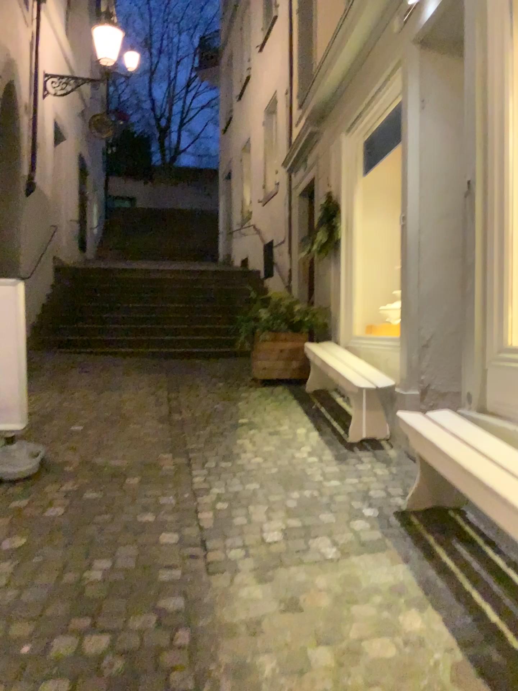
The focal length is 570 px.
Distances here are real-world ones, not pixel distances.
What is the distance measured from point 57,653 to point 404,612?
3.88ft

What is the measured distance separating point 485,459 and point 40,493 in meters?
2.24

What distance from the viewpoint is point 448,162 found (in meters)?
3.75

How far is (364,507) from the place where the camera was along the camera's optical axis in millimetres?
2900

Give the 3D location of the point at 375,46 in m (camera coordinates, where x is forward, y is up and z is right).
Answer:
(4.34, 2.21, 0.89)

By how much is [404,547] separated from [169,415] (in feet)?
8.59

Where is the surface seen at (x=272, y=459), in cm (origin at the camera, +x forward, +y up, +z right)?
(369, -78, 9)

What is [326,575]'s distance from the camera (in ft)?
7.56

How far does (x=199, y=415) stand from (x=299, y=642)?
9.50 ft

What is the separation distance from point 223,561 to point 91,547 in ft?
1.95

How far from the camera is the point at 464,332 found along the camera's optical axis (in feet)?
9.81

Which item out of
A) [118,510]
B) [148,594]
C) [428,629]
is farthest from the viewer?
[118,510]

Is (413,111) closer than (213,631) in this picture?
No

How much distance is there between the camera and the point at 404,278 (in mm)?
3867

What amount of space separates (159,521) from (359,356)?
8.07 feet

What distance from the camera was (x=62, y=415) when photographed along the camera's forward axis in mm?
4512

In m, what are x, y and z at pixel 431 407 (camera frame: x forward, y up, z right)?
(3.73, -0.45, 1.13)

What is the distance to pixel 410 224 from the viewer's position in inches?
151

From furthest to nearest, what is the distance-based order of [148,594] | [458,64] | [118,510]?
[458,64] → [118,510] → [148,594]

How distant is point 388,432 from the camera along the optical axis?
3.95 metres

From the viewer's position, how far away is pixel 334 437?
13.4 ft

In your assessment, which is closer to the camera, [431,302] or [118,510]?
[118,510]
